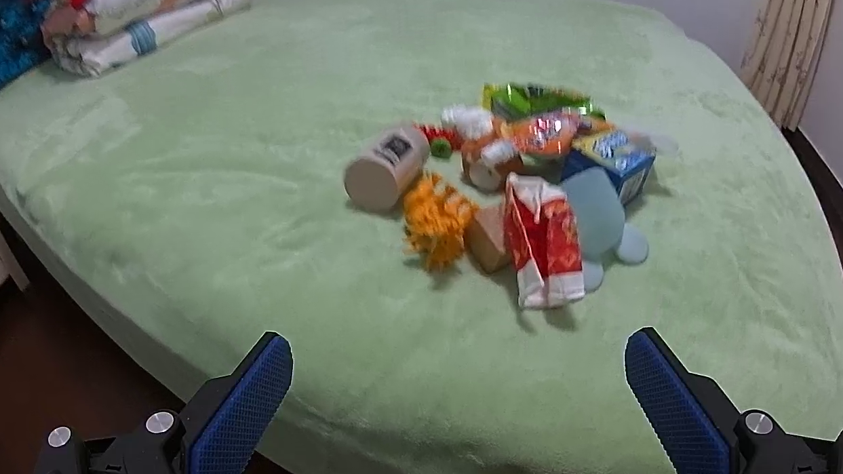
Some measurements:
Question: Reading the image from its right edge, does the paper cup come later than the pale blue plush? Format: JSON
Answer: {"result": "yes"}

Question: To centre the blue box at column 618, row 161 in a zoomed-in view, which direction should the view window pan, left or right? Format: JSON
Answer: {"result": "right"}

Question: Suppose a half-photo thumbnail must exclude the pale blue plush. Which half, right or left, should it show? Format: JSON
Answer: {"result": "left"}

Question: In this photo, which edge of the paper cup faces toward the red-and-white wrapper: left or right? Format: JSON
Answer: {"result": "right"}

